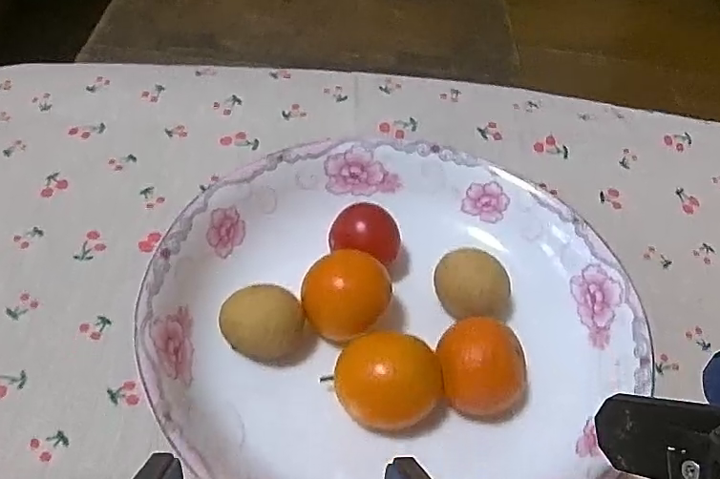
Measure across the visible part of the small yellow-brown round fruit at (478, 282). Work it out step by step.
Actual size ≈ 2.9 cm
Endpoints: (435, 284), (509, 281)
Apparent size = √((509 - 435)² + (284 - 281)²) = 74 px
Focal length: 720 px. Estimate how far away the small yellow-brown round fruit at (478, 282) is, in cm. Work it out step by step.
Depth = focal length × actual size / apparent size = 720 × 2.9 / 74 = 28.2 cm
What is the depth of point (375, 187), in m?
0.30
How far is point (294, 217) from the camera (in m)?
0.29
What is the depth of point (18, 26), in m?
0.60
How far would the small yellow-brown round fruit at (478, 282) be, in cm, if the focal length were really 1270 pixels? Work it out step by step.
Depth = focal length × actual size / apparent size = 1270 × 2.9 / 74 = 49.8 cm
